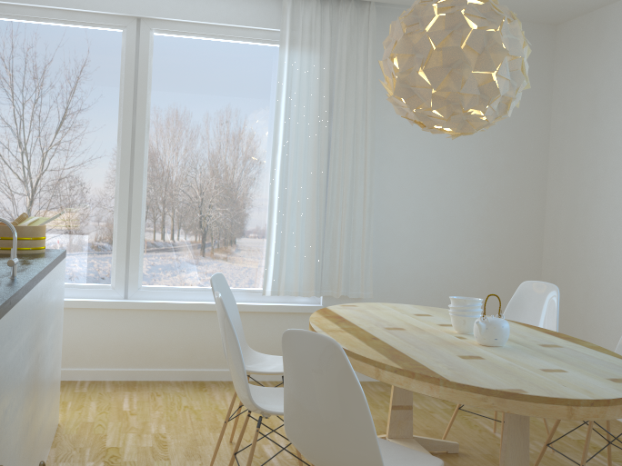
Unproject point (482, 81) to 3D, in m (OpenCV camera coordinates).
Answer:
(0.68, -0.61, 3.20)

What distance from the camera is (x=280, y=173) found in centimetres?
555

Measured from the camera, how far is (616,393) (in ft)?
8.27

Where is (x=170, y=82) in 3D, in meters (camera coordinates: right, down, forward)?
(-0.97, -1.04, 5.54)

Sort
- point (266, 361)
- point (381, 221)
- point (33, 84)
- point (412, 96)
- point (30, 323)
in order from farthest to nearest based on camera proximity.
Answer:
point (381, 221), point (33, 84), point (266, 361), point (412, 96), point (30, 323)

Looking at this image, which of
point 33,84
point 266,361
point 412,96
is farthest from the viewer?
point 33,84

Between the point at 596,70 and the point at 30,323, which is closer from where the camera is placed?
the point at 30,323

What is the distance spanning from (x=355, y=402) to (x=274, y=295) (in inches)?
130

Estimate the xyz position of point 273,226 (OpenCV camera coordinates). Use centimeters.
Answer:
(-26, -4, 559)

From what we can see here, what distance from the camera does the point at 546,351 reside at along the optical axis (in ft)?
10.6

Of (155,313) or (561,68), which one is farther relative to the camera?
(561,68)

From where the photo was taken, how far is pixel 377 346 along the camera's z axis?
3144mm

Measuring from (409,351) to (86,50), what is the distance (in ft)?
11.3

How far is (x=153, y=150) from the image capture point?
553 centimetres

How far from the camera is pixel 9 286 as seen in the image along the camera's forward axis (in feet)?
8.62

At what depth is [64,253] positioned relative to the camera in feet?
13.9

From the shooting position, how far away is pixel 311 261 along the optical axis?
5583 mm

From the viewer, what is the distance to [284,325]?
5.69m

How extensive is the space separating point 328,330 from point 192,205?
7.83ft

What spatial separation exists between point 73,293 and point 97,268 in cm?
23

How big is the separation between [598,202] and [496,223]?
0.83 meters

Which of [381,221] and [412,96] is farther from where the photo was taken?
[381,221]

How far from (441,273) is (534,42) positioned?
6.14 ft
